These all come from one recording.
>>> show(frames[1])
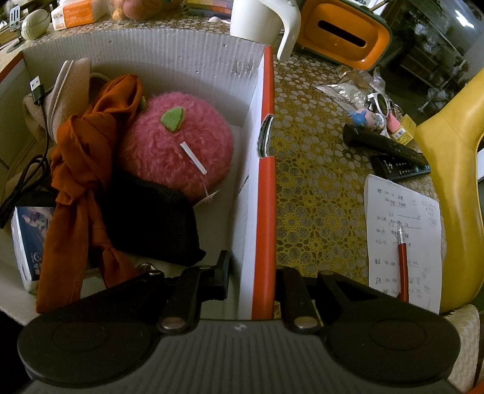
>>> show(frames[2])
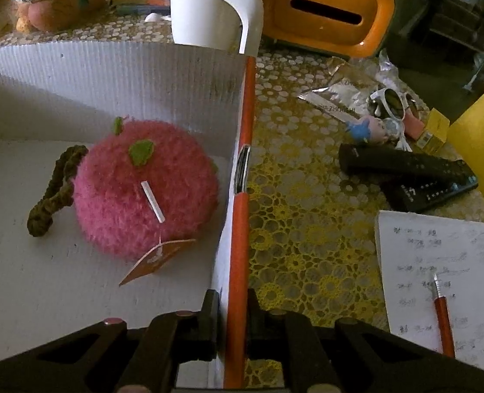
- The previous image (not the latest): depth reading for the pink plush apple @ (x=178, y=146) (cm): 13.5
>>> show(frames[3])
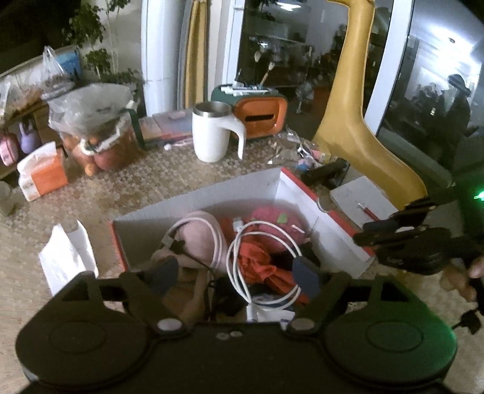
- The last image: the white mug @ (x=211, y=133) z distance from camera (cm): 48.8
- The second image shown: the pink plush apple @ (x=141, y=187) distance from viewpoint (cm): 17.6
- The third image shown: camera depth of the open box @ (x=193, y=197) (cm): 30.9
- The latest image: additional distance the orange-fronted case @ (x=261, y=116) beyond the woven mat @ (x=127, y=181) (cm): 12.4
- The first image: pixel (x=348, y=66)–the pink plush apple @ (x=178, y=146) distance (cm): 41.5
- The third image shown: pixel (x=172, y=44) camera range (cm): 128.5
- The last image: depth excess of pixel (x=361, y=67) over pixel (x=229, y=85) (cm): 13.7
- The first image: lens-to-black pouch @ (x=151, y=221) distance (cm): 13.5
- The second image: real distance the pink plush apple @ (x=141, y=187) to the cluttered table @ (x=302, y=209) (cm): 15.0
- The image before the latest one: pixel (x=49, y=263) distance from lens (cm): 19.1
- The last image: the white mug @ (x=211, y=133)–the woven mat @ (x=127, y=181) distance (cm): 22.2
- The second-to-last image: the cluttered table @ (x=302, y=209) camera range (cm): 27.8
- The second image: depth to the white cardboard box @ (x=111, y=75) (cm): 21.9
